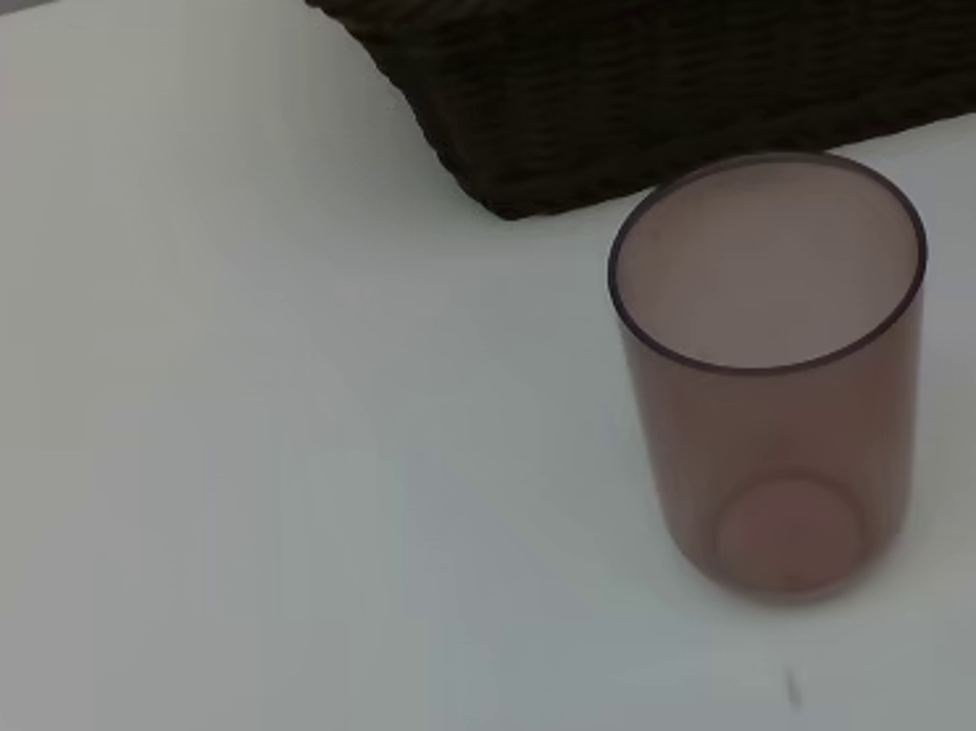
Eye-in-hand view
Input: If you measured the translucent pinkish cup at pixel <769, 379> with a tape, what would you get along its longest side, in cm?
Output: 10.8cm
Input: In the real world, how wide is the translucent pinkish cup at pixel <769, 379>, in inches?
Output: 2.5in
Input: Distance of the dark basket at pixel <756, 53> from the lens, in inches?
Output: 18.0in
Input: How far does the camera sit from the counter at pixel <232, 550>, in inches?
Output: 17.1in
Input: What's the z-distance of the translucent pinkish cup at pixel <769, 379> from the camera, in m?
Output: 0.324m
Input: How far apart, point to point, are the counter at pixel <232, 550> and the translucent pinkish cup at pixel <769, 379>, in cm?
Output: 17.8cm
